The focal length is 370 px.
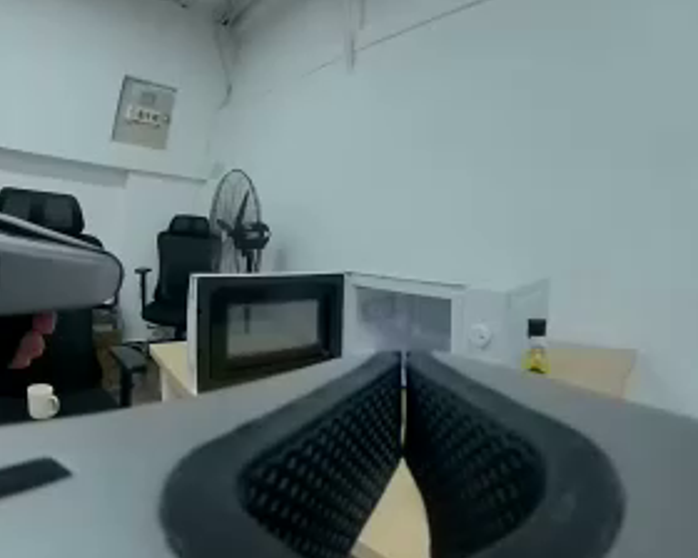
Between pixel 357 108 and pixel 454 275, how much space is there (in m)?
0.997

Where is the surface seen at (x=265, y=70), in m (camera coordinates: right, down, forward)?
(-0.669, -1.488, 2.491)

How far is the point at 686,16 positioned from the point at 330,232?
1.806m

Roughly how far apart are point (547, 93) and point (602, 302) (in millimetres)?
738

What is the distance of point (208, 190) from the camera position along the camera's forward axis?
3.034 meters

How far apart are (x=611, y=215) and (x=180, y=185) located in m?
2.969

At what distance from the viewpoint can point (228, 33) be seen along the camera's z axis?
282.5 centimetres

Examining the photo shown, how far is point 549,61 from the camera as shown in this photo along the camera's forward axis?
104.7 centimetres

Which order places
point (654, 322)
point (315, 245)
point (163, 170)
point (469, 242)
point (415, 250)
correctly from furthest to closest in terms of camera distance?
point (163, 170)
point (315, 245)
point (415, 250)
point (469, 242)
point (654, 322)

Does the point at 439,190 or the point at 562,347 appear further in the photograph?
the point at 439,190

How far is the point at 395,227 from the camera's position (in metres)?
1.645

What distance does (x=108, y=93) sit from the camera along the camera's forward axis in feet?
7.912

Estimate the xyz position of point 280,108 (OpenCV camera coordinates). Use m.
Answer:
(-0.486, -1.100, 2.326)

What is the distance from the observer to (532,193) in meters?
1.170

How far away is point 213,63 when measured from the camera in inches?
111.14

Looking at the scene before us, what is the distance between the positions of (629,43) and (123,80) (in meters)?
3.219

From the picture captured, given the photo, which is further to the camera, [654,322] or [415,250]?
[415,250]

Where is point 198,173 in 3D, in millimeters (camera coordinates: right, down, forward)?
(-1263, -812, 2981)

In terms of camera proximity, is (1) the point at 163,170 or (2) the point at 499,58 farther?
(1) the point at 163,170

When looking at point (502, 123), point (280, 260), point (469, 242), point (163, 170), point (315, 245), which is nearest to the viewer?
point (502, 123)

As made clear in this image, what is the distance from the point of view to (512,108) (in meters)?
1.184

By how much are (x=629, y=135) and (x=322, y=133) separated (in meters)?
1.555

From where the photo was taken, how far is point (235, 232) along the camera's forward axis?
6.760 ft
